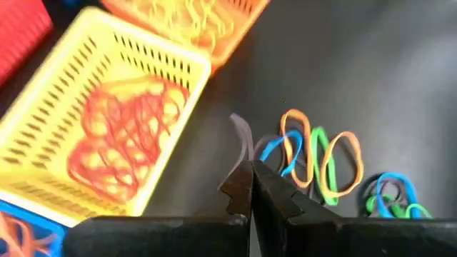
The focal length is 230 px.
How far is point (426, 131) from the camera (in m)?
0.27
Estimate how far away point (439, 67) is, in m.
0.29
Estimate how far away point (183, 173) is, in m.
0.22
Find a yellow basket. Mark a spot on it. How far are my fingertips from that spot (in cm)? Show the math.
Where the fingertips would meet: at (252, 171), depth: about 11.0 cm
Yellow basket: at (163, 52), depth: about 19.9 cm
Forward = object depth - fingertip depth = 19.9 - 11.0 = 8.9 cm
Right of the fingertips: about -6.8 cm
Down from the fingertips: about -8.7 cm
Total distance = sqrt(forward^2 + right^2 + down^2) = sqrt(8.9^2 + (-6.8)^2 + (-8.7)^2) = 14.2 cm
